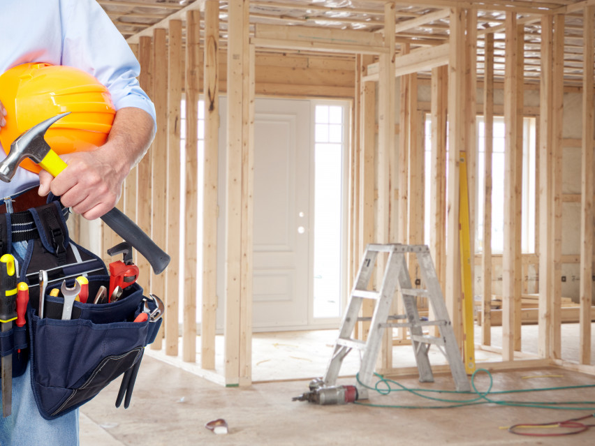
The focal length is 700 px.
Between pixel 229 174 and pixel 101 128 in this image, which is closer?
pixel 101 128

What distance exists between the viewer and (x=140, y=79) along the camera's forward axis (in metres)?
6.26

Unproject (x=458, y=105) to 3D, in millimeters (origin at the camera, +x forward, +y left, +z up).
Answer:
(5431, -1249, 916)

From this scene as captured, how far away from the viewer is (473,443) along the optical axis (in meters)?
3.73

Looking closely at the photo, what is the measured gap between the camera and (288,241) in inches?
297

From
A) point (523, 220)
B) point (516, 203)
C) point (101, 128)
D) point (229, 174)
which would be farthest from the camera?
point (523, 220)

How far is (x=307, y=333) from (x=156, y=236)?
2229 millimetres

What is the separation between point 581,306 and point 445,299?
41.4 inches

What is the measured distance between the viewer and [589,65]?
5433mm

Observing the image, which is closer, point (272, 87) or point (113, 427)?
point (113, 427)

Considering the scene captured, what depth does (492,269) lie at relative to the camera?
29.9 feet

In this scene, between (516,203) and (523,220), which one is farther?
(523,220)

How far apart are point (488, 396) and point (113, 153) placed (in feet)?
14.2

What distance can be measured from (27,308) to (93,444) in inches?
113

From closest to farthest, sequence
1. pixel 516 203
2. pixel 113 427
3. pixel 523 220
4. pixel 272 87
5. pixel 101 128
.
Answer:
pixel 101 128 < pixel 113 427 < pixel 516 203 < pixel 272 87 < pixel 523 220

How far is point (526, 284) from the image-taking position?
914 centimetres

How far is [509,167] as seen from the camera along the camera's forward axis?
581 centimetres

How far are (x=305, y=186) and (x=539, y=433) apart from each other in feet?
13.7

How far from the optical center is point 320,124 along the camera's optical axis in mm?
7726

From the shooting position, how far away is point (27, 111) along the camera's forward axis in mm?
1001

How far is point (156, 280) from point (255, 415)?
88.2 inches

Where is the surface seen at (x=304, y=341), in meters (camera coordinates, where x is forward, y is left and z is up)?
(6.93, -0.07, -1.18)

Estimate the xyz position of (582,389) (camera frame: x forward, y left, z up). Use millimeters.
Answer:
(5072, -2059, -1203)
